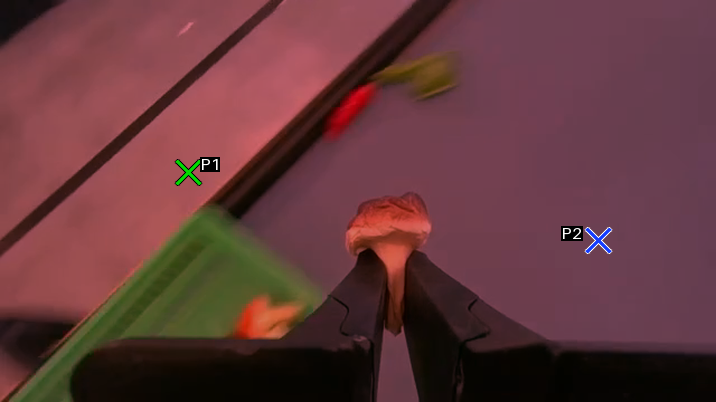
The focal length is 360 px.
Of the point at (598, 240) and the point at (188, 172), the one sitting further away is the point at (188, 172).
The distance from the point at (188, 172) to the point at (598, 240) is 1.33m.
